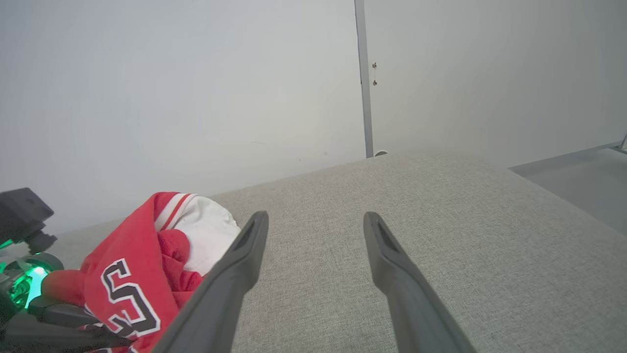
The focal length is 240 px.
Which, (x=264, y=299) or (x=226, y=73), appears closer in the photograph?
(x=264, y=299)

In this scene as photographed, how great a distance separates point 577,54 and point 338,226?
2.696 ft

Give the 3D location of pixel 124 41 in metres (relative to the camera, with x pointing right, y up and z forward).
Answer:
(-0.331, 0.239, 0.415)

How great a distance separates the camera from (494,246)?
215 millimetres

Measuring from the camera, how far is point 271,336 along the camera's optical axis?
17.8cm

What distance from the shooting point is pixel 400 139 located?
0.61 metres

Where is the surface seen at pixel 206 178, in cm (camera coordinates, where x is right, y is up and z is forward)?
(-23.9, -0.5, 55.1)

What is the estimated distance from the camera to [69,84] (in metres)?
0.43

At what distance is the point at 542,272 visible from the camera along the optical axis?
18.7cm

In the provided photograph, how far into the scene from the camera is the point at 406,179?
0.34 metres

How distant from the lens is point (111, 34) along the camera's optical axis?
0.41m

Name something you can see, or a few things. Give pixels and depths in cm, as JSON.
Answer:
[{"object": "pale wall", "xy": [196, 98], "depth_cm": 47.7}, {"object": "garment", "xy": [147, 255], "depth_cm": 18.5}]

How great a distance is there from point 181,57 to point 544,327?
1.923 feet

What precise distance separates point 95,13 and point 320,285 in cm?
55.9

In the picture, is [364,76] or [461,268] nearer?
[461,268]

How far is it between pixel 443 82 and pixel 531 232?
44.9 centimetres

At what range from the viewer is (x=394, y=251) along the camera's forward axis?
3.14 inches
